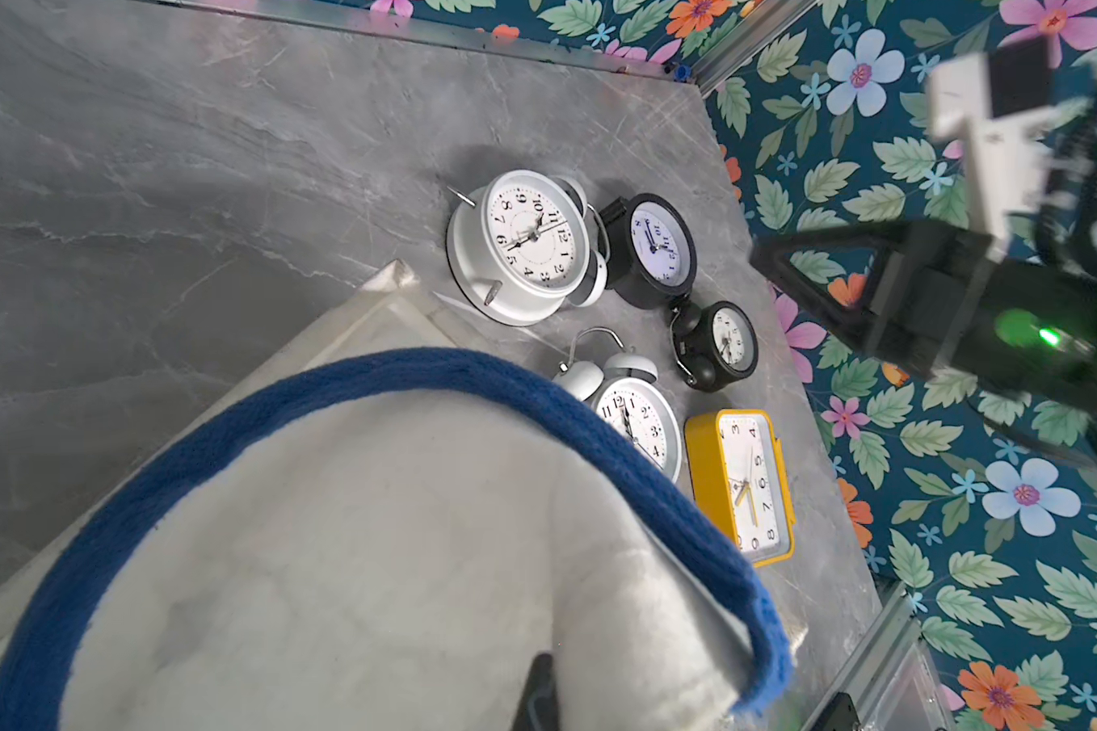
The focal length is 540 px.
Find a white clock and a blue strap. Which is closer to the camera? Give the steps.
White clock: at (524, 259), depth ≈ 43.6 cm
Blue strap: at (23, 703), depth ≈ 10.9 cm
Comparison: 10.9 < 43.6
Closer: blue strap
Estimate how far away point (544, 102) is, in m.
0.556
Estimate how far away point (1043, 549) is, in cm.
61.0
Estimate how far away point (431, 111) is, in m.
0.467
